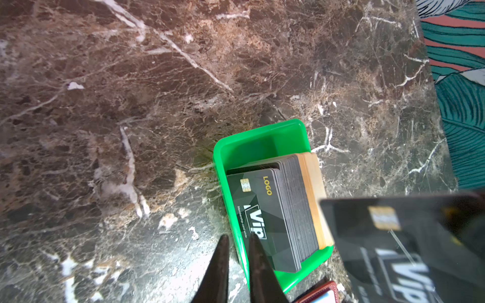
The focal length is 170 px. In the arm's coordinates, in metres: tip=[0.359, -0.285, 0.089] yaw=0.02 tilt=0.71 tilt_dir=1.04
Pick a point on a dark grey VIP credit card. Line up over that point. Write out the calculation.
Dark grey VIP credit card: pixel (255, 192)
Going straight down, the gripper lands at: (203, 214)
Offset right in the picture: about 0.036 m
Offset up in the picture: about 0.020 m
Picture right, in the arm's axes = (cos(yaw), sin(yaw)) = (cos(0.02), sin(0.02)) = (1.000, 0.020)
Picture up, in the arm's axes = (-sin(yaw), cos(yaw)) = (-0.020, 1.000)
Move = offset right * picture right + offset up * picture up = 0.036 * (1.000, 0.020) + 0.020 * (-0.020, 1.000) = (0.036, 0.021) m
Target = tip + move = (0.359, -0.285) + (0.036, 0.021) = (0.395, -0.264) m
Distance to move = sqrt(0.036^2 + 0.021^2) = 0.042 m
Lined up to begin with (within 0.02 m)? 0.042 >= 0.02, so no
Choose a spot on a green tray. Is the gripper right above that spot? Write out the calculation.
Green tray: pixel (280, 139)
Going straight down, the gripper lands at: (203, 214)
Offset right in the picture: about 0.078 m
Offset up in the picture: about 0.068 m
Picture right, in the arm's axes = (cos(yaw), sin(yaw)) = (cos(0.02), sin(0.02)) = (1.000, 0.020)
Picture up, in the arm's axes = (-sin(yaw), cos(yaw)) = (-0.020, 1.000)
Move = offset right * picture right + offset up * picture up = 0.078 * (1.000, 0.020) + 0.068 * (-0.020, 1.000) = (0.077, 0.070) m
Target = tip + move = (0.359, -0.285) + (0.077, 0.070) = (0.436, -0.215) m
Distance to move = sqrt(0.077^2 + 0.070^2) = 0.104 m
Lined up (within 0.02 m)? 0.104 >= 0.02, so no
